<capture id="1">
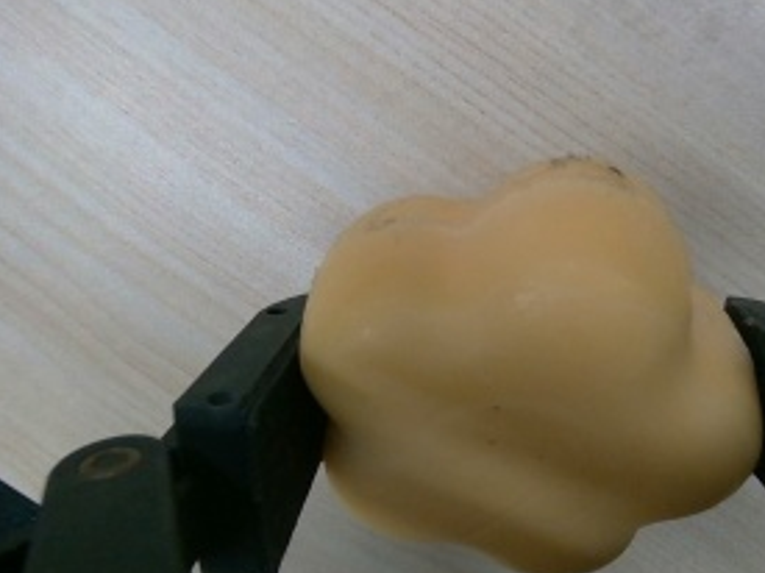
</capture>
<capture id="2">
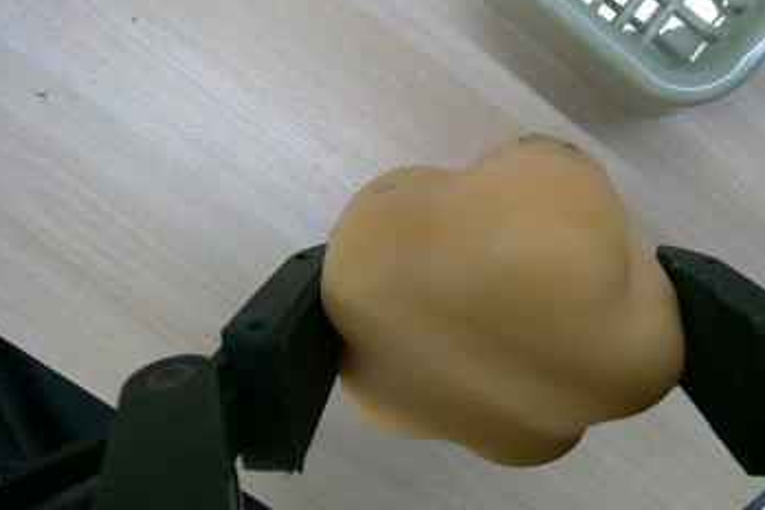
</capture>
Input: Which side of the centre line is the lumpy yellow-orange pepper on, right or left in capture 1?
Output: right
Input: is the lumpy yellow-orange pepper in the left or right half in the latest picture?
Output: right
